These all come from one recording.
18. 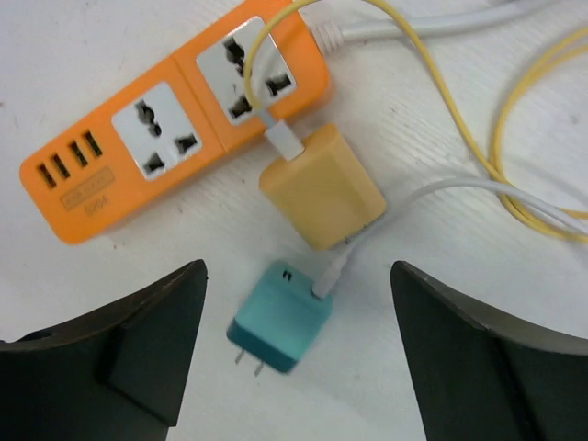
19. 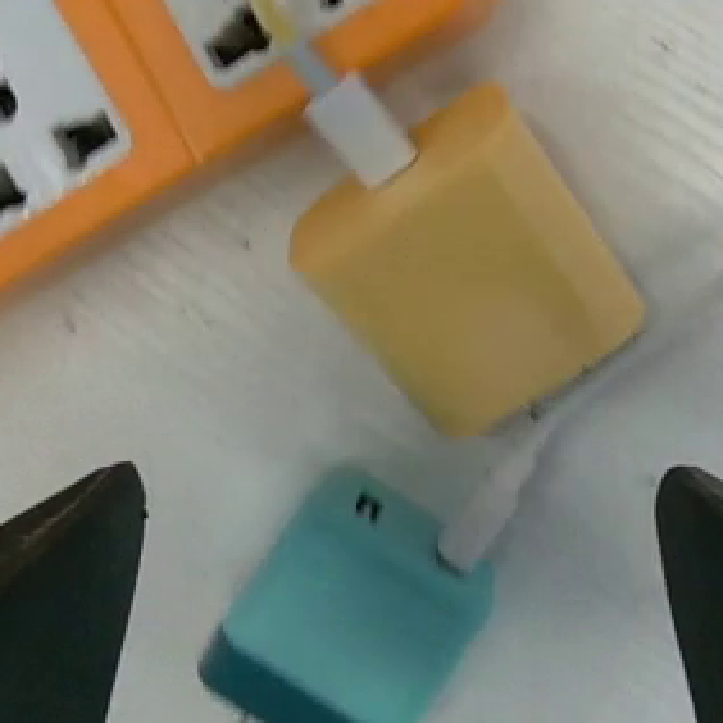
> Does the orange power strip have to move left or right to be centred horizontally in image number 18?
right
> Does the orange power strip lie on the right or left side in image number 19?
left
